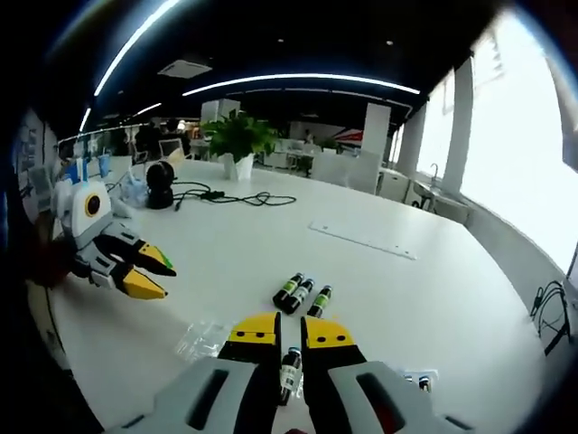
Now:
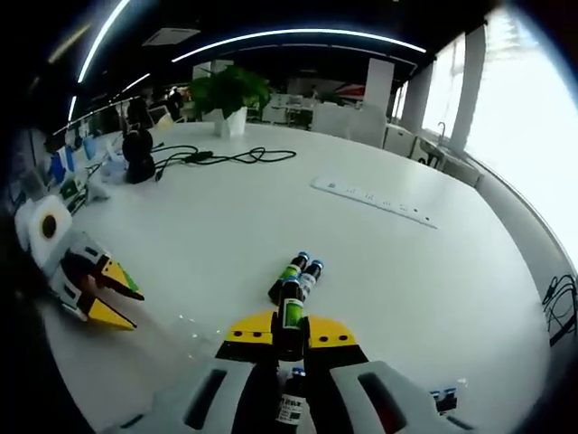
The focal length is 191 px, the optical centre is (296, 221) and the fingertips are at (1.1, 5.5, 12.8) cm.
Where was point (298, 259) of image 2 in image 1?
[296, 278]
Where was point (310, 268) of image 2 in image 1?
[304, 284]
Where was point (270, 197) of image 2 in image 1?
[275, 234]
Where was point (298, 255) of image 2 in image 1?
[296, 275]
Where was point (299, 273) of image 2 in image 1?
[296, 286]
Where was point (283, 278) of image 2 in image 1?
[285, 289]
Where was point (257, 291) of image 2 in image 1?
[263, 297]
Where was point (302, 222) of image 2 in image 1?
[301, 254]
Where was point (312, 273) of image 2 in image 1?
[306, 286]
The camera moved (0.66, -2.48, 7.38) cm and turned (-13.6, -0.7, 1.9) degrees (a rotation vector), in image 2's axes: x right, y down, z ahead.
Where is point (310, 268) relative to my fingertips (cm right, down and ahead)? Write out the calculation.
In image 1: (304, 284)
Lens distortion: too large to triangulate
Depth ≈ 20.8 cm
Right of the camera ≈ 1.5 cm
Down from the camera ≈ 5.3 cm
From the fingertips = (right, down, depth) − fingertips = (1.5, 5.3, 20.8) − (1.1, 5.5, 12.8) = (0.4, -0.2, 8.0) cm
Between the fingers? no
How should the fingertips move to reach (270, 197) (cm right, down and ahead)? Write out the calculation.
In image 1: (275, 234)
Lens distortion: small
Without the rotation = (275, 234) rotated by (13.6, 0.7, -1.9) degrees = (277, 189)
Disparity in y = 189 − 197 = -8 px, too small to triangulate
Depth ≈ 35.2 cm
Right of the camera = (x − centre x) × depth ÷ focal length = (270 − 296) × 35.2 ÷ 191 = -4.8 cm
Down from the camera = (y − centre y) × depth ÷ focal length = (197 − 221) × 35.2 ÷ 191 = -4.4 cm
From the fingertips = (right, down, depth) − fingertips = (-4.8, -4.4, 35.2) − (1.1, 5.5, 12.8) = (-5.9, -9.9, 22.4) cm
Between the fingers? no
